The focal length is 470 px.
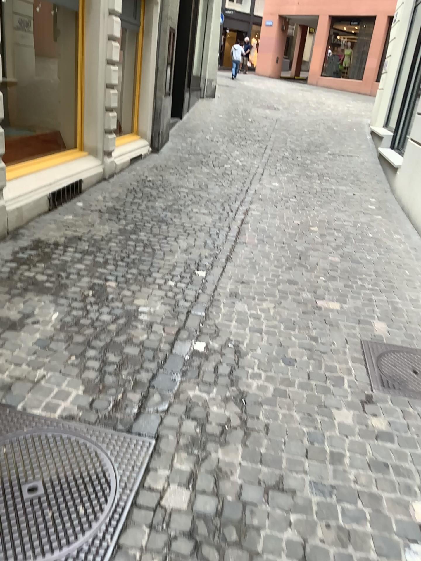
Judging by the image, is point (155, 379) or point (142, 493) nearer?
point (142, 493)

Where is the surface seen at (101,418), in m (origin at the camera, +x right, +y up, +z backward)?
(-0.53, -0.70, -2.28)

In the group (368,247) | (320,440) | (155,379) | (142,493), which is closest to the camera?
(142,493)

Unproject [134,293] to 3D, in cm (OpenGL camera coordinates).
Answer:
(-58, -15, -356)

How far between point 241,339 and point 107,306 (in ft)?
3.23

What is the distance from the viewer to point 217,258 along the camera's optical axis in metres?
4.35

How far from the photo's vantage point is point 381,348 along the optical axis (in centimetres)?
314

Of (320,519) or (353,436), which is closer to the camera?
(320,519)

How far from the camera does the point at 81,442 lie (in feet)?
6.89

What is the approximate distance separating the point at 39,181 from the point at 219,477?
3887 mm

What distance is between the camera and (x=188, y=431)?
2.25 m

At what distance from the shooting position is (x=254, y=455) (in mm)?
2137

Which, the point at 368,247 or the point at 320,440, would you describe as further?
the point at 368,247

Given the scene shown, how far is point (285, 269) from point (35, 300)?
6.95ft

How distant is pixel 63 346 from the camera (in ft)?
9.17

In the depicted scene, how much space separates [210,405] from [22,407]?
0.93m

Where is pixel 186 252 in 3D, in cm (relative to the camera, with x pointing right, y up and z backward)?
(-22, 21, -440)

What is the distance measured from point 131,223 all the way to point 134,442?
3.02 meters

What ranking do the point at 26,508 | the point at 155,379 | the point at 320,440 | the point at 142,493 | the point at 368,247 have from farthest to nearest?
the point at 368,247 > the point at 155,379 > the point at 320,440 > the point at 142,493 > the point at 26,508

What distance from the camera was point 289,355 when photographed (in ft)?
9.68

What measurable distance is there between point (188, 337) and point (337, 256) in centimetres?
213

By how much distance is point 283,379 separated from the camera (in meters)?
2.70

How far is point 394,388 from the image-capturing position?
108 inches
